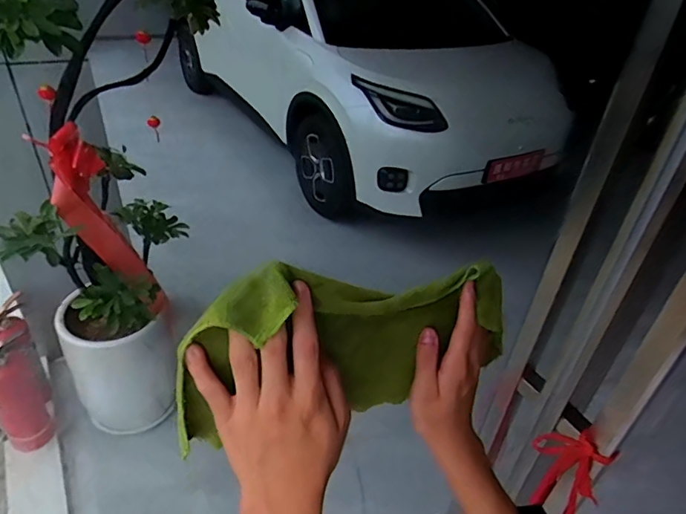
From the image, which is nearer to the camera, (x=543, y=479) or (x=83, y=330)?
(x=543, y=479)

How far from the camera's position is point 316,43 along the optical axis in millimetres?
2588

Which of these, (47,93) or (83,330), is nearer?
(47,93)

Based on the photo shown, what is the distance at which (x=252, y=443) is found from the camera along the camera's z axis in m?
0.327

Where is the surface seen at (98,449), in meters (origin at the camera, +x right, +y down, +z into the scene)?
(-0.820, 0.646, 1.614)

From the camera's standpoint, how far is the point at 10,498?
4.971 ft

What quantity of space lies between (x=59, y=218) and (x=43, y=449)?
3.061 ft

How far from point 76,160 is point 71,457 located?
1.063 m

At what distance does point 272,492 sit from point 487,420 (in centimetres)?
58.2

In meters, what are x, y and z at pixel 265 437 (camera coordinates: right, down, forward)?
(-0.052, 0.121, 0.322)

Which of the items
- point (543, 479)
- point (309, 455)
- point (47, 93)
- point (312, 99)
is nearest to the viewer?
point (309, 455)

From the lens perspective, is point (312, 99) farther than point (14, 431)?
Yes

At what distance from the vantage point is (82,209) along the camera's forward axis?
3.905 feet

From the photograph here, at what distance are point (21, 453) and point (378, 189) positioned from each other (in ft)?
6.546

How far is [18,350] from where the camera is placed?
1496 mm

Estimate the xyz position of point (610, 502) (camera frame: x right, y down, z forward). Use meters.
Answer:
(0.692, 0.634, 1.244)

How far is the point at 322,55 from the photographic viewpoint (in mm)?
2588

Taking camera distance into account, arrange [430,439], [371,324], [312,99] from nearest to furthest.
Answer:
1. [371,324]
2. [430,439]
3. [312,99]

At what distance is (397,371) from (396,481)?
1082 mm

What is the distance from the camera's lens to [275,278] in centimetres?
29.7

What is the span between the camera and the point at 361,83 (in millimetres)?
2539

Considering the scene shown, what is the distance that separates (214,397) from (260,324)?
0.066 meters

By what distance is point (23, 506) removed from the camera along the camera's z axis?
1.498 meters
